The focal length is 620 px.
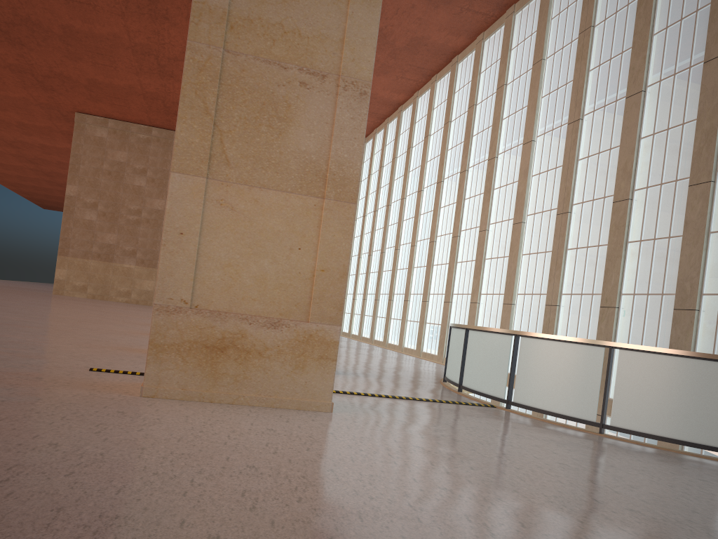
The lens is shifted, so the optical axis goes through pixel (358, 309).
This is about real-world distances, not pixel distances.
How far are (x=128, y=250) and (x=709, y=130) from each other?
53.8 metres

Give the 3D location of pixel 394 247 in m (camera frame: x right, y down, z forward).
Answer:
(2.49, -4.41, 43.55)

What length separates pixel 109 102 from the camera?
5424 cm

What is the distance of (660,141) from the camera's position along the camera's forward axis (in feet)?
62.4

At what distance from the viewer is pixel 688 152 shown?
17.9 metres

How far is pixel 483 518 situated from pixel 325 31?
815cm

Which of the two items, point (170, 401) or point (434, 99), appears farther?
point (434, 99)

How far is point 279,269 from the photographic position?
1015 centimetres

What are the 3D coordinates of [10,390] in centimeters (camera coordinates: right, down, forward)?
(-493, 114, 879)

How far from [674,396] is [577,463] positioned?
11.3 ft

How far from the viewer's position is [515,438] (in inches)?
399

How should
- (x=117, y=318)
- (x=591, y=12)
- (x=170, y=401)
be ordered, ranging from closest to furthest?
(x=170, y=401), (x=591, y=12), (x=117, y=318)

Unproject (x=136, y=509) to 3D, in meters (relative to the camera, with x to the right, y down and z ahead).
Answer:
(-1.69, 1.51, 4.71)

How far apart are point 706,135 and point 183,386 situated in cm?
1556

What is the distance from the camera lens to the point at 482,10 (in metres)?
30.6

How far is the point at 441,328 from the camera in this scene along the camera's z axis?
33319 millimetres

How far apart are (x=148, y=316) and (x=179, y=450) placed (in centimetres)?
3213

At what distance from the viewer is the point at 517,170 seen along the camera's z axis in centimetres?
2758

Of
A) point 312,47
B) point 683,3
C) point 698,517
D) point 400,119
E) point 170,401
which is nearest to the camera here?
point 698,517

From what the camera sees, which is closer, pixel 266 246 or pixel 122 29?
pixel 266 246

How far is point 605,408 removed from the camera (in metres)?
11.7

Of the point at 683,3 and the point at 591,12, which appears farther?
the point at 591,12

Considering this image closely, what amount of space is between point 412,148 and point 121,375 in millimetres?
33997
